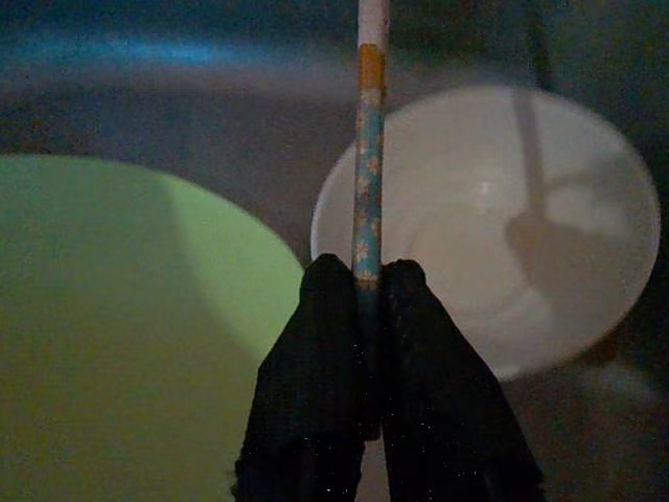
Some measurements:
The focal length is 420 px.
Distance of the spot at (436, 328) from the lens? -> Around 71 millimetres.
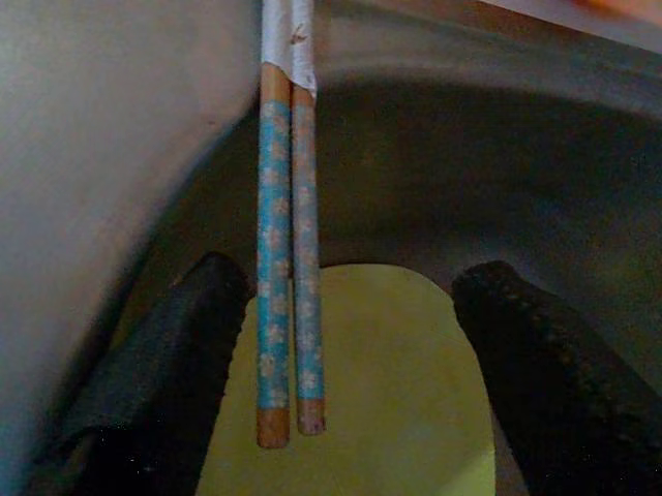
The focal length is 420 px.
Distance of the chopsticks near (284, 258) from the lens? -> Around 92 millimetres.
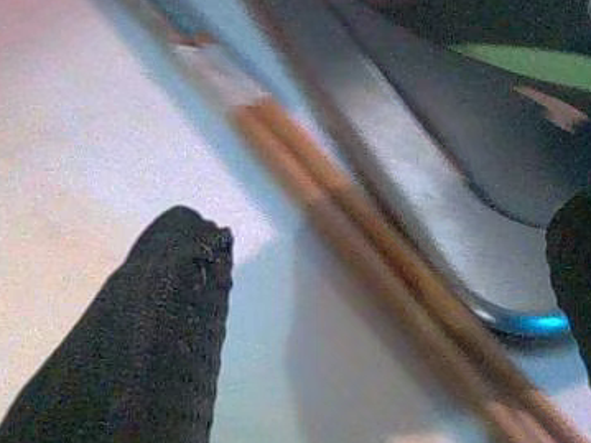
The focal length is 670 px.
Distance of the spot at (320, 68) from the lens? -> Around 189 millimetres.
